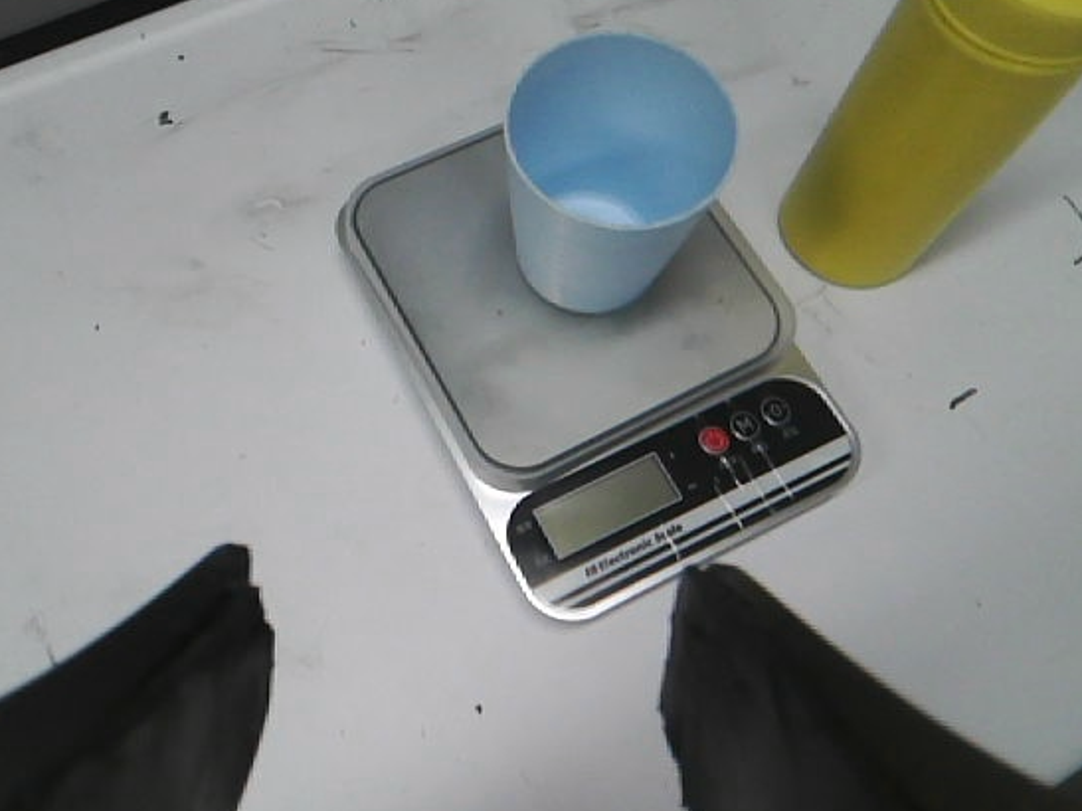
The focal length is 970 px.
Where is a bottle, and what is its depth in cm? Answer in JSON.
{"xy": [980, 50], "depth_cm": 30.2}
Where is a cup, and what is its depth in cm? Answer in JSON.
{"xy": [618, 119], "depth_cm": 34.9}
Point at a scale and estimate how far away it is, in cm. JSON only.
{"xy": [635, 440], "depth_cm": 37.8}
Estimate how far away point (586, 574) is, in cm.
35.8
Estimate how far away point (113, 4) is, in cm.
47.1
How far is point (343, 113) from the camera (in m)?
0.456
